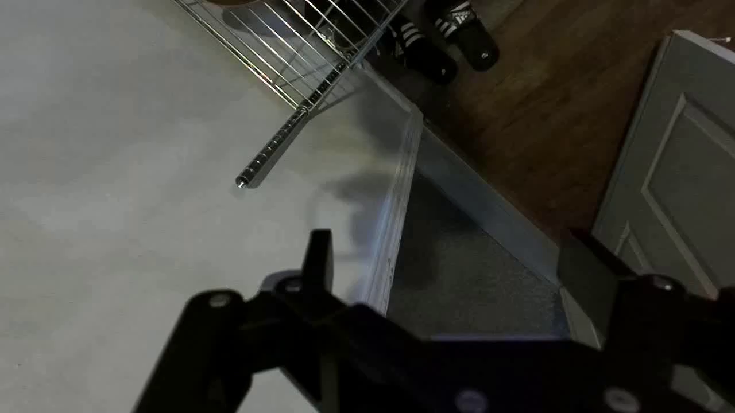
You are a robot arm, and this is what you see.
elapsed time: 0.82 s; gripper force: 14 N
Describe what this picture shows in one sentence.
A black gripper is in front of a pale wall with a doorway, a panelled door, a metal wire rack and black slide sandals with white stripes on a brown floor.
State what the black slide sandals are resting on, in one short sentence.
The black slide sandals are on the brown wooden floor.
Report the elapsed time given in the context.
0.82 s
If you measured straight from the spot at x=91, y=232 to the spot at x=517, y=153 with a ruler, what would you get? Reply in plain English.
I get 1.40 m.
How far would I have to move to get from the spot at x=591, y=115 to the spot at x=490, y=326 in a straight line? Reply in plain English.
Around 0.89 m, point to point.
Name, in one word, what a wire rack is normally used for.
Storage
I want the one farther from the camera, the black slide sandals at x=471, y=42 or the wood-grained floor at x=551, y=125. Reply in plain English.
The wood-grained floor is further.
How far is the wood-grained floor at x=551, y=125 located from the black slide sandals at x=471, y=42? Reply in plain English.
Roughly 0.45 m in a straight line.
